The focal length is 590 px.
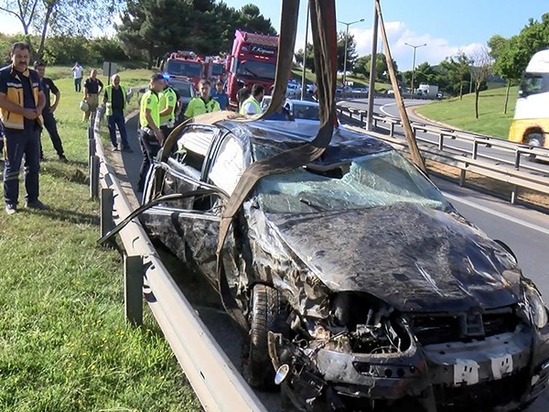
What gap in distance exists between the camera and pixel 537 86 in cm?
2019

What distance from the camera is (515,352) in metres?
3.11

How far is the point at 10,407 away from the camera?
10.5 feet

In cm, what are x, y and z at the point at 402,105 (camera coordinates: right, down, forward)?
(137, -108, 631)

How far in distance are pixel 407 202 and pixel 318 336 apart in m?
1.58

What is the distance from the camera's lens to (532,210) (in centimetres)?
1015

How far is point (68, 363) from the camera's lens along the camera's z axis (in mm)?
3695

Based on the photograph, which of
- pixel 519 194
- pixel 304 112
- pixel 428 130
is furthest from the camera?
pixel 428 130

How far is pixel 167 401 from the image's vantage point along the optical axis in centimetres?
340

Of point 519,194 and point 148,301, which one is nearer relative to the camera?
point 148,301

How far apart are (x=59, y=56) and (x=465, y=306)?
205 ft

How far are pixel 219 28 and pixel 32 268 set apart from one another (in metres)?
63.5

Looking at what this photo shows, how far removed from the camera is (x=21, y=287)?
4876mm

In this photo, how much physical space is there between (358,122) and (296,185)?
73.5 ft

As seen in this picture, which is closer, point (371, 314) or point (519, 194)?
point (371, 314)

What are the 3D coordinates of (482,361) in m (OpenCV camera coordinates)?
(1.07, 0.79, 2.98)

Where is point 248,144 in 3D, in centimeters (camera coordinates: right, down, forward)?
(-21, -50, 481)

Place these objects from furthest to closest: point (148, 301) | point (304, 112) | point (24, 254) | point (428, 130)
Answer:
point (428, 130), point (304, 112), point (24, 254), point (148, 301)

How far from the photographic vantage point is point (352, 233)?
3.66 metres

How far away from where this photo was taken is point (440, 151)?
12986 mm

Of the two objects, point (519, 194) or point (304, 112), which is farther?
point (304, 112)

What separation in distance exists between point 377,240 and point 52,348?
2.20m

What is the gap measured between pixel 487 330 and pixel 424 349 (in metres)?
0.48
